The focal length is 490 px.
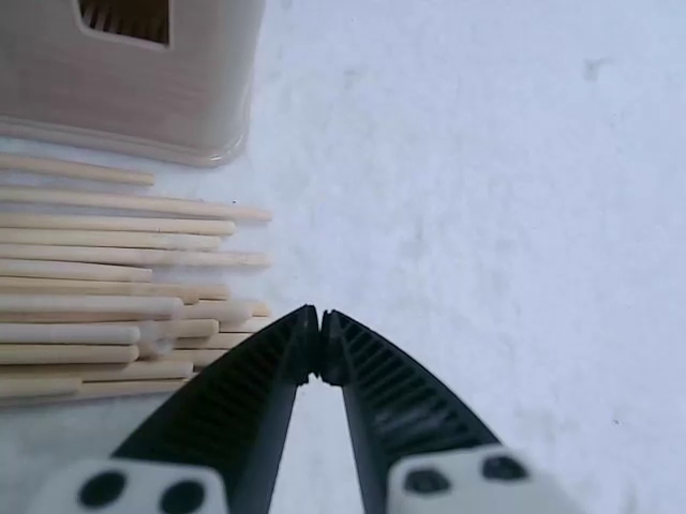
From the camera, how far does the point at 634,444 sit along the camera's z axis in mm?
213

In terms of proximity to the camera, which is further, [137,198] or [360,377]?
[137,198]

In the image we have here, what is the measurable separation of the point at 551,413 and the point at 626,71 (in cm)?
23.9

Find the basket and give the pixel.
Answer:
(130,87)

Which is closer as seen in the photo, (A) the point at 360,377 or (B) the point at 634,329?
(A) the point at 360,377

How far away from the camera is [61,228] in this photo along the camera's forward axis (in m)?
0.177

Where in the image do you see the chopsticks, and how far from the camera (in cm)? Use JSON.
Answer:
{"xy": [108, 290], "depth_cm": 17.4}

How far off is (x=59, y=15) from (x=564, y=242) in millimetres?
231

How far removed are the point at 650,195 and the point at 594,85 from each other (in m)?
0.077

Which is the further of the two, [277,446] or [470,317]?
[470,317]

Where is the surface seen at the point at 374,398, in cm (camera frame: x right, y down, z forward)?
(0.8, 3.0, 9.8)

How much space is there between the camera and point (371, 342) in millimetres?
119

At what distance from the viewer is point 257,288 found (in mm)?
194

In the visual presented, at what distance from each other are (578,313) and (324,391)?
0.131 metres

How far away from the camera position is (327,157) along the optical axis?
0.228m

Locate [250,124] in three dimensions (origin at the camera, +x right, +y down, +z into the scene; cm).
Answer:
(-4.0, -5.8, 22.4)

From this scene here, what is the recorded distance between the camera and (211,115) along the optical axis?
0.175 metres

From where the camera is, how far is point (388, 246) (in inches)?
8.59

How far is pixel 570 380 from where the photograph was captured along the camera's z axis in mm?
217
